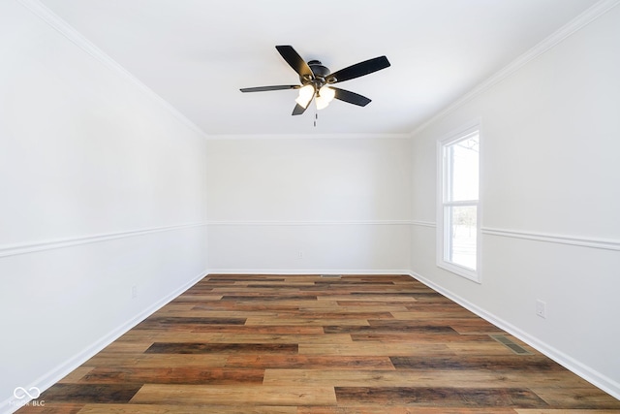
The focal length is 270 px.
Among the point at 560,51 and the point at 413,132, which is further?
the point at 413,132

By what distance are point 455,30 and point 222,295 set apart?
3.68 metres

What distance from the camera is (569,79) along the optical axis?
1967mm

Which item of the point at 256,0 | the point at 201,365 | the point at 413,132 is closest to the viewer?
the point at 256,0

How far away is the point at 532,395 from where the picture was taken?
1697mm

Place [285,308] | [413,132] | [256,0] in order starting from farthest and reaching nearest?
1. [413,132]
2. [285,308]
3. [256,0]

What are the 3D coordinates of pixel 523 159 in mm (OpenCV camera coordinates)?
(1846, -410, 2367)

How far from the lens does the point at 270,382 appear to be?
1.82 meters

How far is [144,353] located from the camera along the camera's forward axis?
7.14ft

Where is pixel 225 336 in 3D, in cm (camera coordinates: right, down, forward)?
(-76, 116, 246)

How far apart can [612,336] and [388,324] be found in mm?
1543

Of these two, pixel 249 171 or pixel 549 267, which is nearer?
pixel 549 267

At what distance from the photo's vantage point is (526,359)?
6.81 feet

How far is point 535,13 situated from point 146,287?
400 cm

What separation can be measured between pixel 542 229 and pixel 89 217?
3569mm

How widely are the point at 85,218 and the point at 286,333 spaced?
1888 mm

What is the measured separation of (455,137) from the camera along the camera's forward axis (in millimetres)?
3422

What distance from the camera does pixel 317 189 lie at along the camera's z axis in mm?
4797

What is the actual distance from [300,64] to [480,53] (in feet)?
4.95

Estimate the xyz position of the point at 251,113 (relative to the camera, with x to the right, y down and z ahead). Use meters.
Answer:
(-0.78, -1.24, 3.65)

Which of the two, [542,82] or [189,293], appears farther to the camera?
[189,293]

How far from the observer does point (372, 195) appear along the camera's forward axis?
4789 millimetres

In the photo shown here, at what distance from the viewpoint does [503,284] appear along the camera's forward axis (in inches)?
103
